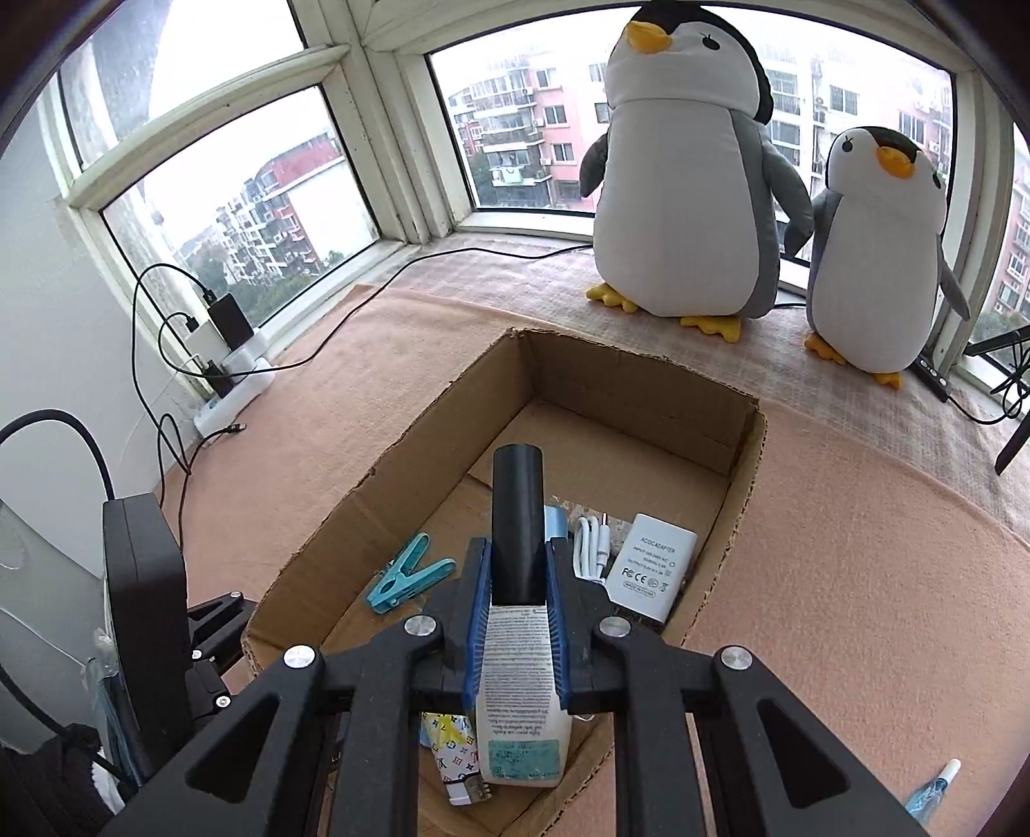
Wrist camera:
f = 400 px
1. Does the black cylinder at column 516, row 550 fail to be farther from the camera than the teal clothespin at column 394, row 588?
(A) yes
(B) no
(A) yes
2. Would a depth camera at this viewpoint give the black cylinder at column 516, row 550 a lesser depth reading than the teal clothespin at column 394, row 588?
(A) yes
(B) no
(A) yes
